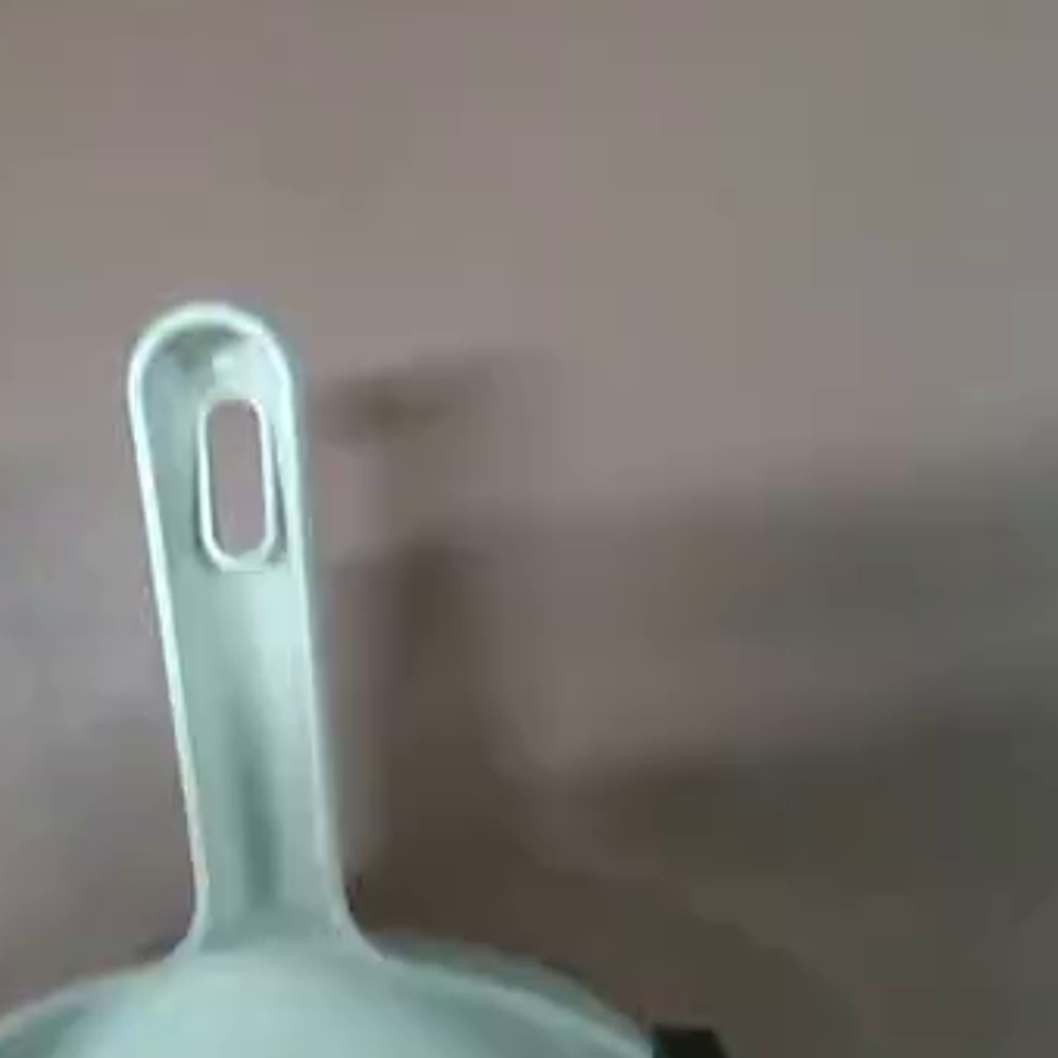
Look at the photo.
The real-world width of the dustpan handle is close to 0.030 meters.
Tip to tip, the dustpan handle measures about 0.127 meters.
